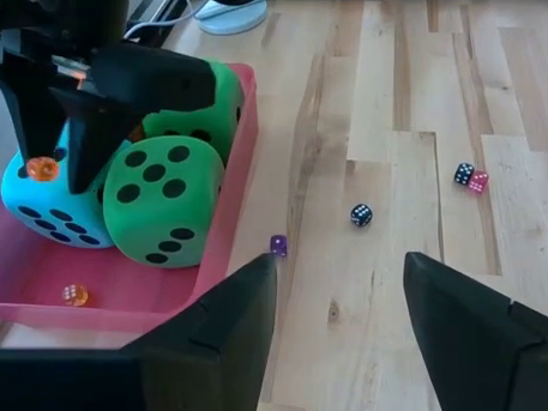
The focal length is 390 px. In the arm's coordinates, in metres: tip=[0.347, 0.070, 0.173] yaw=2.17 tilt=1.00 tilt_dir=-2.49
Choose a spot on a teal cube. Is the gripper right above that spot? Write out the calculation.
Teal cube: pixel (41, 213)
Going straight down, the gripper lands at: (349, 395)
Offset right in the picture: about -0.225 m
Offset up in the picture: about 0.117 m
Picture right, in the arm's axes = (cos(yaw), sin(yaw)) = (cos(2.17), sin(2.17)) = (-0.564, 0.826)
Picture up, in the arm's axes = (-sin(yaw), cos(yaw)) = (-0.826, -0.564)
Move = offset right * picture right + offset up * picture up = -0.225 * (-0.564, 0.826) + 0.117 * (-0.826, -0.564) = (0.030, -0.252) m
Goal = tip + move = (0.347, 0.070) + (0.030, -0.252) = (0.377, -0.182) m
Distance to move = sqrt(0.030^2 + (-0.252)^2) = 0.254 m
Lined up (within 0.02 m)? 0.254 >= 0.02, so no
